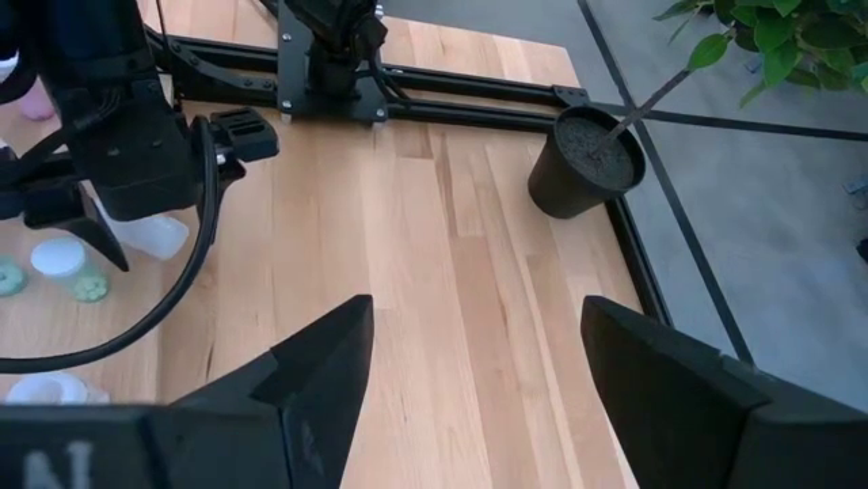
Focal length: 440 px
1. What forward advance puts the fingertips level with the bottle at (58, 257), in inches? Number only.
6.2
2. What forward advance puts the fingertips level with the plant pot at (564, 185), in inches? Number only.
15.9
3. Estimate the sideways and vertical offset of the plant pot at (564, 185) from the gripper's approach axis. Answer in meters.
0.137 right; 0.059 down
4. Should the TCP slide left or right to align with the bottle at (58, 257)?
left
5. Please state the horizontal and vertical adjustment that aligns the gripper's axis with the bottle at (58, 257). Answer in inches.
10.1 left; 1.9 down
